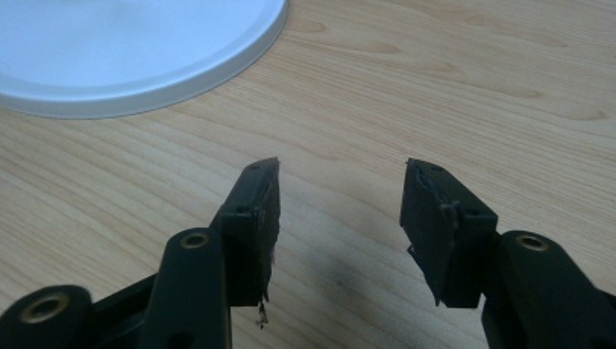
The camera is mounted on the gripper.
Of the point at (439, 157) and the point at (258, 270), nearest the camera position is the point at (258, 270).
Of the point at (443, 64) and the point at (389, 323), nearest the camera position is the point at (389, 323).
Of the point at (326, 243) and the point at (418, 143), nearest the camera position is the point at (326, 243).
